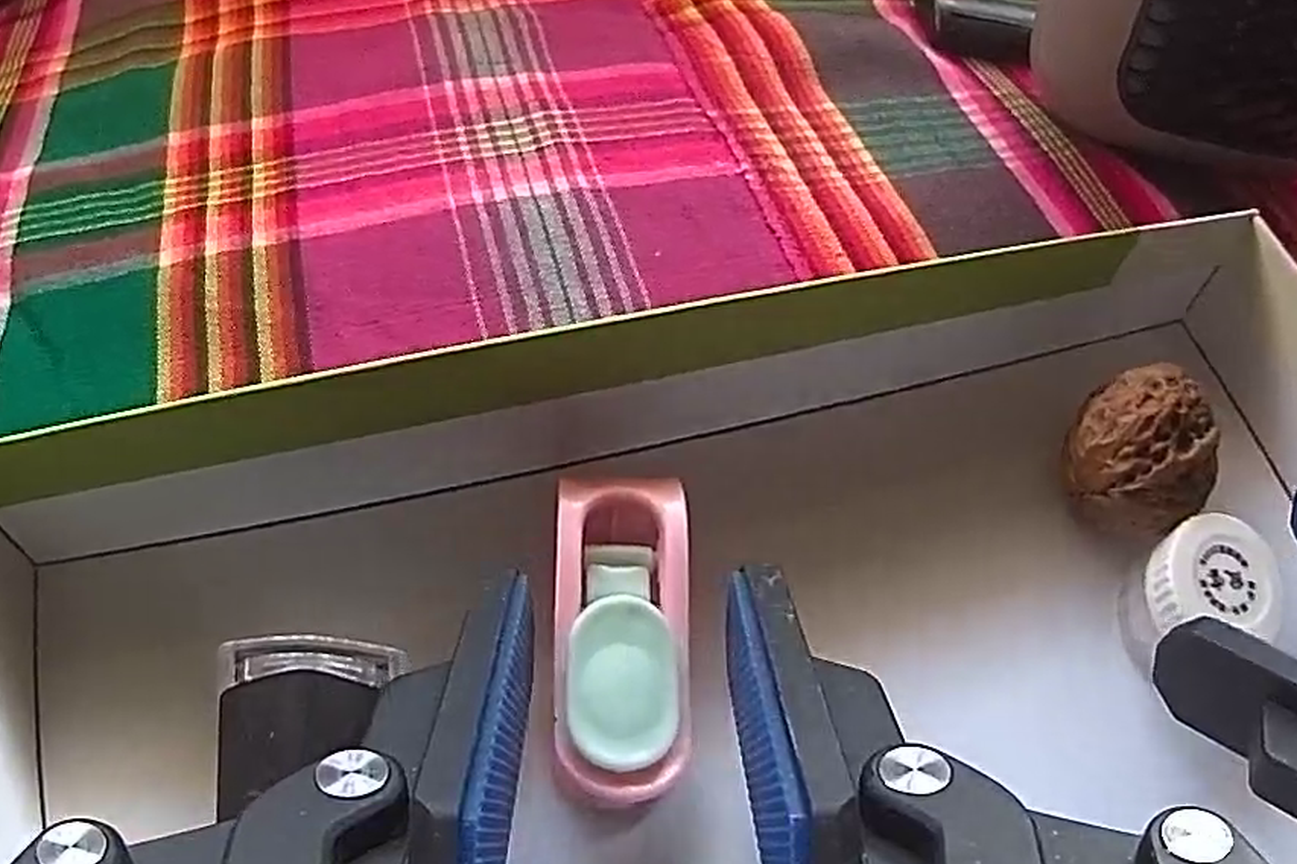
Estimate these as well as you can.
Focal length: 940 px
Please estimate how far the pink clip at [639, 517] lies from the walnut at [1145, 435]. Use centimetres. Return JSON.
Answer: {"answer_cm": 8.5}
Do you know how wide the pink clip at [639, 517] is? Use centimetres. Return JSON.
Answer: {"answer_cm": 1.7}
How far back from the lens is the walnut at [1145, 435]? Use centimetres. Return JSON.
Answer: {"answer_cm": 13.7}
